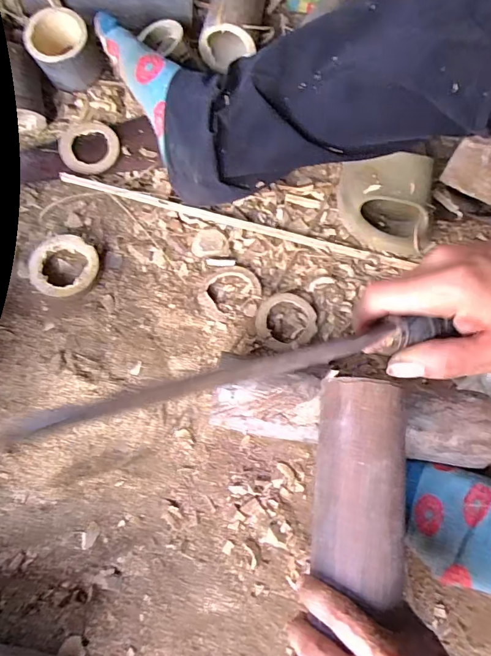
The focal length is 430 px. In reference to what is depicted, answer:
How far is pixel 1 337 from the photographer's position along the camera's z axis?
461 mm

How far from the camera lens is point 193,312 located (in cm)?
48.1

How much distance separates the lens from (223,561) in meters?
0.402

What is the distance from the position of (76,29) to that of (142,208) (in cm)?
22.3

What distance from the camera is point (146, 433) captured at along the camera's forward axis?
43.3cm

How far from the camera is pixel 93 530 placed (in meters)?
0.402

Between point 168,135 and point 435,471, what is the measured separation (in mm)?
450

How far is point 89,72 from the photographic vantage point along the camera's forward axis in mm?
537

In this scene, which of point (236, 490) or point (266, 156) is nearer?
point (236, 490)

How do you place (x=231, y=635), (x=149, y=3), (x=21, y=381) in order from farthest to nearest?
(x=149, y=3)
(x=21, y=381)
(x=231, y=635)

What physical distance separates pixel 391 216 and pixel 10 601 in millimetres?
549

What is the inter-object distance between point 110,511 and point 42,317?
21.5cm

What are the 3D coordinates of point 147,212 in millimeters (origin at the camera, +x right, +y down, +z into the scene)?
(-117, -137, 511)

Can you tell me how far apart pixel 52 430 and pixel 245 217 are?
31.6 cm

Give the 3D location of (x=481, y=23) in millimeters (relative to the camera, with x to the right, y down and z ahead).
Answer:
(202, -260, 368)

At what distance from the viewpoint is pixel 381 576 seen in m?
0.305

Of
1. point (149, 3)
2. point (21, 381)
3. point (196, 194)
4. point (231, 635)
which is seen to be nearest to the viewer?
point (231, 635)

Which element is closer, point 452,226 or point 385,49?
point 385,49

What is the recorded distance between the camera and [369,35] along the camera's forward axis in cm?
41.3

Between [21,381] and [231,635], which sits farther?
[21,381]

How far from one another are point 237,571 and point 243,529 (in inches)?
1.41

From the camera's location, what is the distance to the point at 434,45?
1.261 ft

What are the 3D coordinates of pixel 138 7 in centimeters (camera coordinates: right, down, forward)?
(-13.9, -41.4, 55.6)
